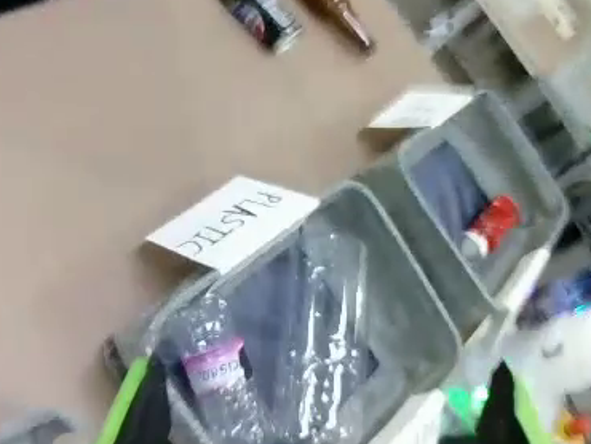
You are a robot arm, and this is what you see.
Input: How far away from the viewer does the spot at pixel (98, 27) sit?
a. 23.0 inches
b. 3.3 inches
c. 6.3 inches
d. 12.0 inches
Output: a
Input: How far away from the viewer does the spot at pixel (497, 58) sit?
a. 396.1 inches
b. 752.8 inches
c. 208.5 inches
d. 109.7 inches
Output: d
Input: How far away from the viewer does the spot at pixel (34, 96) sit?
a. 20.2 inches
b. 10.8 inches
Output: a
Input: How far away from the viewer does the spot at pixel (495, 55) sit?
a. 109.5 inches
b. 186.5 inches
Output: a
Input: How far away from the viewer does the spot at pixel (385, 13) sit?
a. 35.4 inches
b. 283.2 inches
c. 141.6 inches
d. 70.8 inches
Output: a
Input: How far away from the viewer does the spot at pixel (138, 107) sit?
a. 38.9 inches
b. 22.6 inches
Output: b
